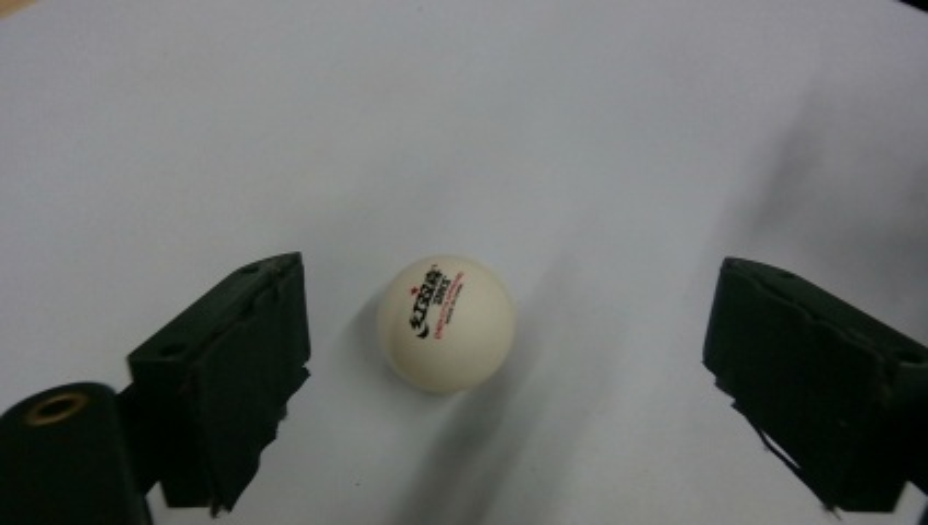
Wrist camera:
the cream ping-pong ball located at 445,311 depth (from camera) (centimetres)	12.0
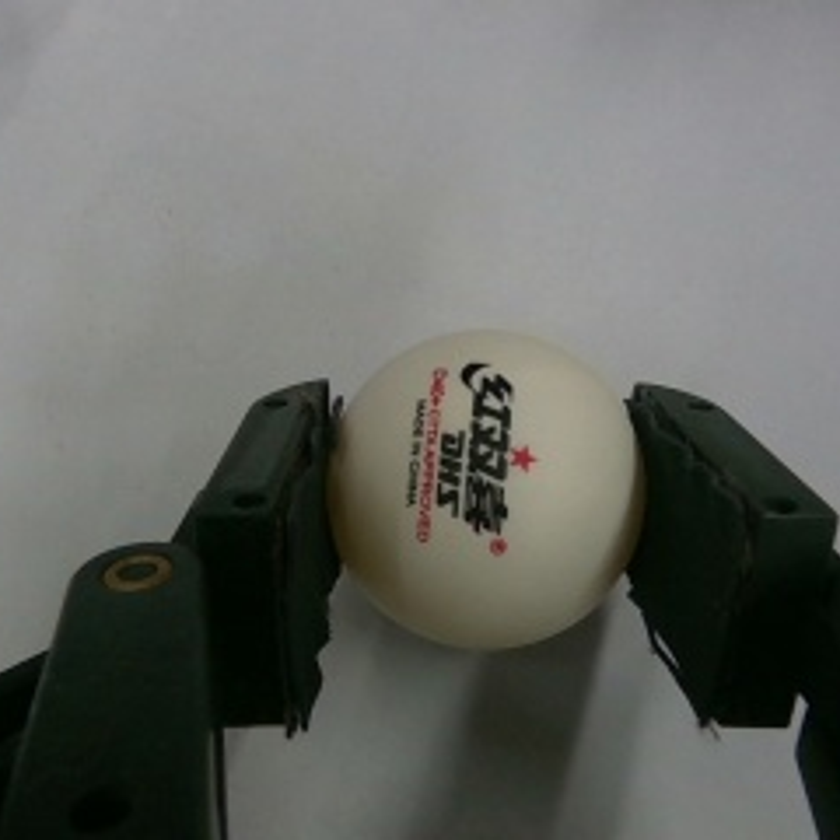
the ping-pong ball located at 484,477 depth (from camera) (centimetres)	6.9
